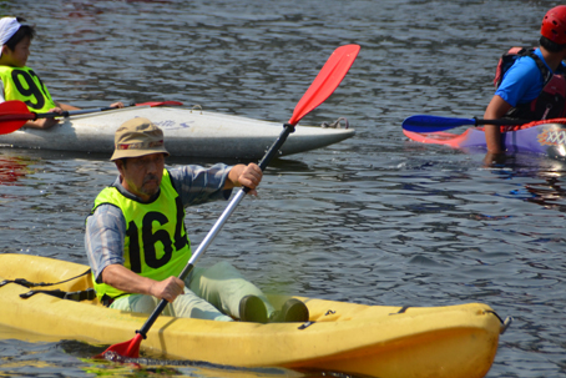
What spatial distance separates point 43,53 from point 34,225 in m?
14.2

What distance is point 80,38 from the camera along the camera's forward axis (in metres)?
29.6

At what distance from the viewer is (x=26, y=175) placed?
1619 centimetres

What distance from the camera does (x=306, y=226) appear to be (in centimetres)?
1363

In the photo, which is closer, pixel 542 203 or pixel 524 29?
pixel 542 203

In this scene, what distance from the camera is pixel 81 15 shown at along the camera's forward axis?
33.7 meters

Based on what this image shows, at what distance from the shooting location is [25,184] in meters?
15.6

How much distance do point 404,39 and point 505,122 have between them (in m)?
13.4

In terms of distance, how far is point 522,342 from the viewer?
9381 mm

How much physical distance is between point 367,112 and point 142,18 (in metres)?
12.6

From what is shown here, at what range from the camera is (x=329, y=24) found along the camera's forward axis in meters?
32.7

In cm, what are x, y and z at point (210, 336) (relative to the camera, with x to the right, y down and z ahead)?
(-31, 63, 852)

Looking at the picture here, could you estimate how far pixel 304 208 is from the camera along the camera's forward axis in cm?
1452

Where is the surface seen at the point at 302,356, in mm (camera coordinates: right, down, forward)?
(80, 693, 8287)

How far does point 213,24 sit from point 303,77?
7352mm

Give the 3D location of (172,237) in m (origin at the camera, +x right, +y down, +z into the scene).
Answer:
(-0.51, 0.22, 9.24)

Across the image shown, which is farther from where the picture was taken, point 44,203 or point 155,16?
point 155,16

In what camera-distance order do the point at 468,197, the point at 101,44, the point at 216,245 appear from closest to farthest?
the point at 216,245, the point at 468,197, the point at 101,44

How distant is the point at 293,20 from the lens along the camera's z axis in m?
33.3

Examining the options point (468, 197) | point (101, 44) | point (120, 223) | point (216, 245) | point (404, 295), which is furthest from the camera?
point (101, 44)

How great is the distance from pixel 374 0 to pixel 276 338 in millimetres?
29271

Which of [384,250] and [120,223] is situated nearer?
[120,223]

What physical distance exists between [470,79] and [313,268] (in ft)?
44.2
